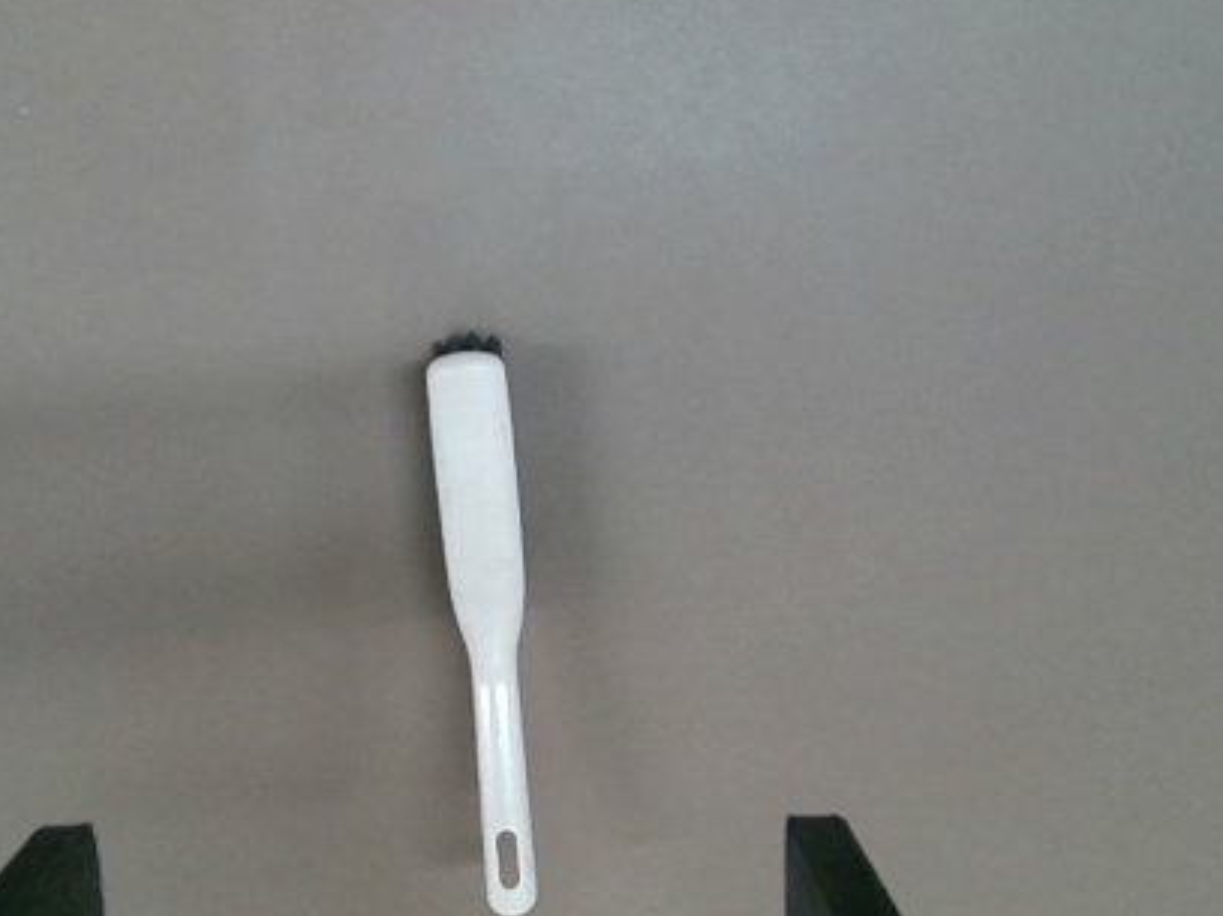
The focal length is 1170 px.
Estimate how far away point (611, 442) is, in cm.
61.2
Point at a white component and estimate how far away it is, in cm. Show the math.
Pixel: (470, 412)
Edges: (463, 352), (519, 913)
Apparent size = sqrt((519 - 463)**2 + (913 - 352)**2) = 564 px
Physical size ~ 28.1 cm
Distance from the camera = focal length * physical size / apparent size = 1170 * 28.1 / 564 = 58.3 cm
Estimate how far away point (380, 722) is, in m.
0.64
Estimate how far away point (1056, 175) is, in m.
0.58
